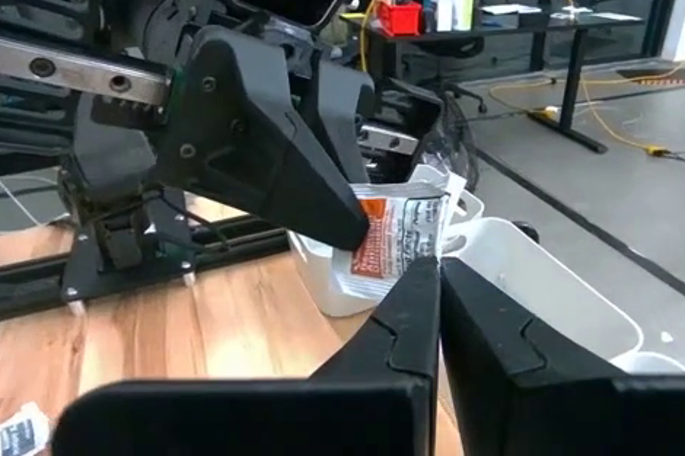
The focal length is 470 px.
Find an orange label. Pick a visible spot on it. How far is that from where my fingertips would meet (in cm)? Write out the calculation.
Where the fingertips would meet: pixel (444, 274), depth ≈ 10.9 cm
Orange label: pixel (368, 254), depth ≈ 13.6 cm
Forward = object depth - fingertip depth = 13.6 - 10.9 = 2.7 cm
Right of the fingertips ≈ -1.9 cm
Down from the fingertips ≈ -0.1 cm
Distance = √(forward² + right² + down²) = √(2.7² + (-1.9)² + (-0.1)²) = 3.3 cm
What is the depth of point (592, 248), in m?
2.053
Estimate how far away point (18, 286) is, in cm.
47.1
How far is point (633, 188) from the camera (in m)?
2.545
